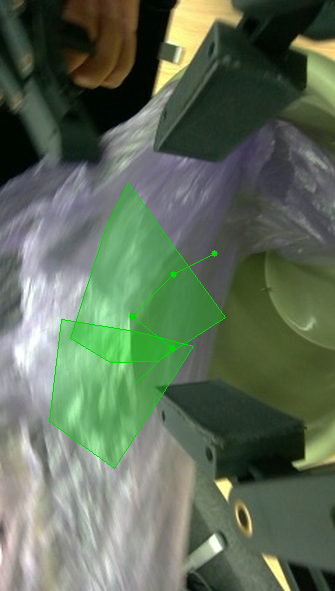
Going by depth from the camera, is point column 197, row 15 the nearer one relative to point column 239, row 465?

no

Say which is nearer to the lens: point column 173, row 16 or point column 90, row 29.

point column 90, row 29

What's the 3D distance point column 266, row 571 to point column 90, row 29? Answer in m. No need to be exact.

1.69 m

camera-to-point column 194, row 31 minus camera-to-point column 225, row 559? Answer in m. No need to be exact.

-0.99 m

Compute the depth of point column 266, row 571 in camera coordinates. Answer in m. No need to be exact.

1.21 m

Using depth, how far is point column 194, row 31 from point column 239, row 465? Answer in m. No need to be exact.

0.52 m

